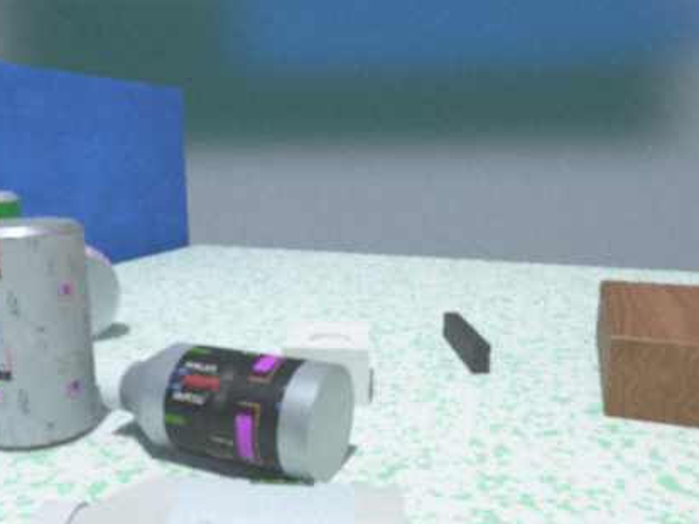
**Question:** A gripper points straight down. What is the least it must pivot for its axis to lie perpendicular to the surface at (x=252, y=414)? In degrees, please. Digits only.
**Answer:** 71

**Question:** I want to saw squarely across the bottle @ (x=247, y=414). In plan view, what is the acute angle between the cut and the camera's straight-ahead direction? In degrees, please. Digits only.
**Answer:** 22

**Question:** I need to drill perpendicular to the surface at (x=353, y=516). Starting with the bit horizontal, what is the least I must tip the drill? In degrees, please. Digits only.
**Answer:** 68

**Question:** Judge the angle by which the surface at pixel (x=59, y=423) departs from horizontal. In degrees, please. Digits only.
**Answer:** 90

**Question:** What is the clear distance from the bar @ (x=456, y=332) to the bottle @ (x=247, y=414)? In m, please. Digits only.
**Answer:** 0.16

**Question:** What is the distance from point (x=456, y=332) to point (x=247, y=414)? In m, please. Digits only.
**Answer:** 0.26

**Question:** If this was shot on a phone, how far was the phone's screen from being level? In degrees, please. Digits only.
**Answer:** 81

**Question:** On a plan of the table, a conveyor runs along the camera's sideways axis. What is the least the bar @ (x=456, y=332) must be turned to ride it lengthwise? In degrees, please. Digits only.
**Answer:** 86

